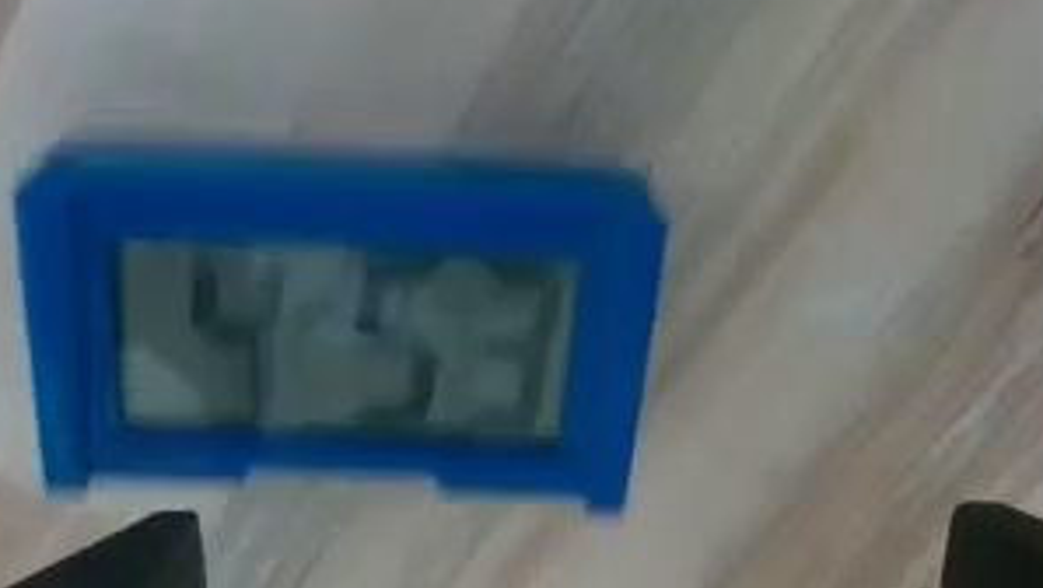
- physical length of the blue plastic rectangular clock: 6.4cm
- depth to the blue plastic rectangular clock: 11.7cm
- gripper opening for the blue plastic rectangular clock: 3.3cm
